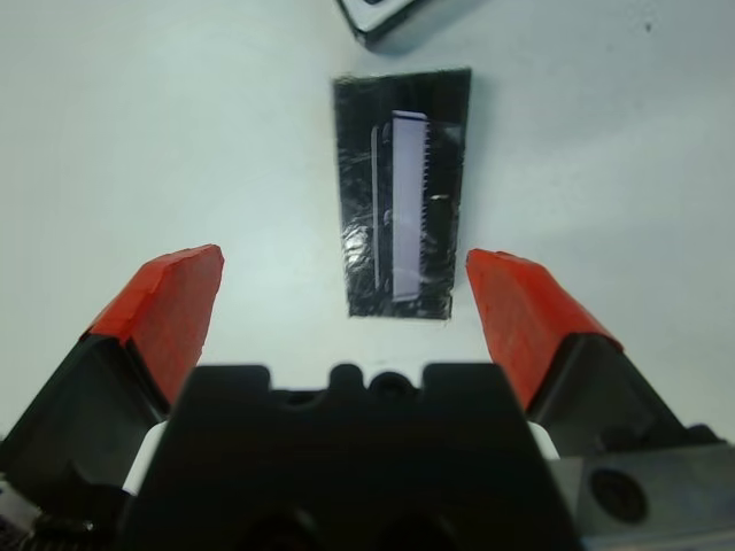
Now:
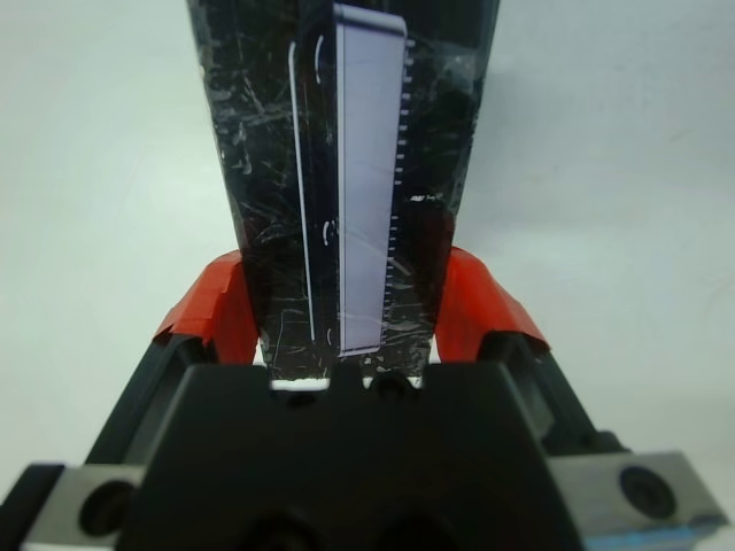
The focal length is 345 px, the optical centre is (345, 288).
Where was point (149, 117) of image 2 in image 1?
[238, 308]
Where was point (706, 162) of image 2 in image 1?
[664, 220]
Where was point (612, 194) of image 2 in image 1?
[592, 266]
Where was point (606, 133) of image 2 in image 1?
[563, 229]
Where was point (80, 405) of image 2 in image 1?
hidden
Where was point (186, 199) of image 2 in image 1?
[275, 350]
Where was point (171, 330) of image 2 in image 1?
on the gripper
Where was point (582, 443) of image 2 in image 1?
on the gripper
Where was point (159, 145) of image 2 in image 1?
[248, 322]
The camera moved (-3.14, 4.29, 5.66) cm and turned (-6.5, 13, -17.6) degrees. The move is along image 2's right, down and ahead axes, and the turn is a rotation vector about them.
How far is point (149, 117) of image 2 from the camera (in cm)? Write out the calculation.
Same point in image 1: (238, 308)
Lens distortion: small
With the camera's turn undone = (238, 308) rotated by (6.5, -13, 17.6) degrees = (149, 219)
Shift in y = 219 − 117 = 102 px
Pixels from centre = 219 − 288 = -69 px
Depth = (focal length × move down − pixels from centre × move ahead) ÷ shift = (345 × 4.29 − (-69) × 5.66) ÷ 102 = (1480.05 − (-390.54)) ÷ 102 = 1870.59 ÷ 102 = 18.3 cm
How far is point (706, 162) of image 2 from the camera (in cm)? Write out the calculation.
Same point in image 1: (664, 220)
Lens distortion: too large to triangulate
Estimated depth ≈ 14.2 cm
